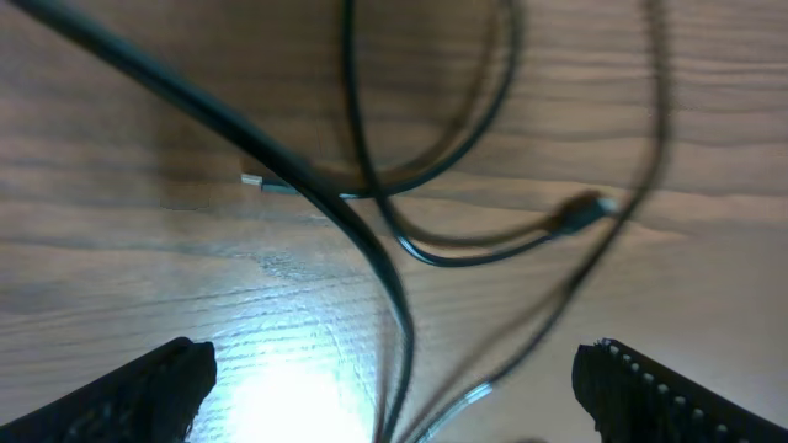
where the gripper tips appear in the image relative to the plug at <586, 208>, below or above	Below.
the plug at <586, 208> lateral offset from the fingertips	88 millimetres to the right.
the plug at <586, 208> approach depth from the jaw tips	97 millimetres.
